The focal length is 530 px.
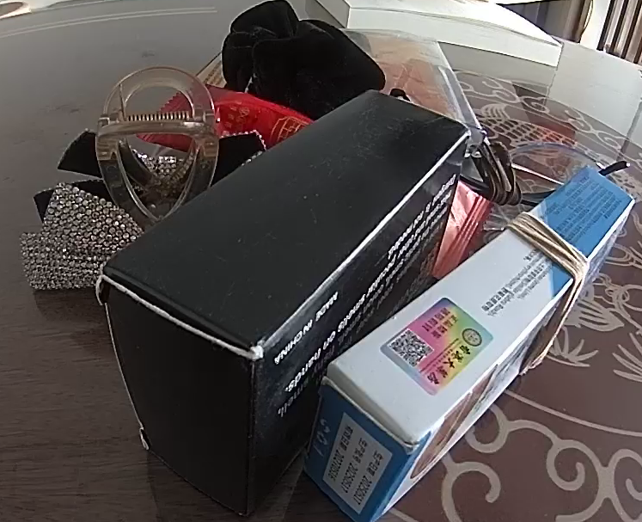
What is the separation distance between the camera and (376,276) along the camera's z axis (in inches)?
5.34

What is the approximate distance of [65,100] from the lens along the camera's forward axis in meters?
0.337

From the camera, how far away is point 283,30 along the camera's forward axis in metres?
0.254

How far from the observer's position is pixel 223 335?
97 millimetres

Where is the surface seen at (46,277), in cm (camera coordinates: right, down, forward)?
(-11.1, 0.4, 19.7)

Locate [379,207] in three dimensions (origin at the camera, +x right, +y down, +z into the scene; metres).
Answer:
(0.015, -0.014, 0.132)

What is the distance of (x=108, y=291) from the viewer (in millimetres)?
107

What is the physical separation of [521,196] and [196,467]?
245mm

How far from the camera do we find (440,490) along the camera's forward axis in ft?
0.536

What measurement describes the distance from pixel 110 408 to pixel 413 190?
0.122 meters

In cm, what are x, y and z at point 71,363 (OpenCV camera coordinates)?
(-9.2, 3.6, 17.8)

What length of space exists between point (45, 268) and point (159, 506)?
4.33 inches

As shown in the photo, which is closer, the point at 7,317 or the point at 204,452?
the point at 204,452

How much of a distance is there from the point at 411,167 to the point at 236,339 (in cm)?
8.1

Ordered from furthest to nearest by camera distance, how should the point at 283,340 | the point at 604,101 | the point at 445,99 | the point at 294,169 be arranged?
the point at 604,101 → the point at 445,99 → the point at 294,169 → the point at 283,340

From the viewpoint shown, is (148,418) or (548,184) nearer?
(148,418)

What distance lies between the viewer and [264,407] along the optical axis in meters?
0.107

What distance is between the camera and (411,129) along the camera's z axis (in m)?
0.170

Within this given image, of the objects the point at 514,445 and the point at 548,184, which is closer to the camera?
the point at 514,445

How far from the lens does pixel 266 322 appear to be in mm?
100

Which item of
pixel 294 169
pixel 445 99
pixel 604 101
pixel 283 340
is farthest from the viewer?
pixel 604 101

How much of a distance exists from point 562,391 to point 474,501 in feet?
0.231

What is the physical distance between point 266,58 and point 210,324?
161 mm
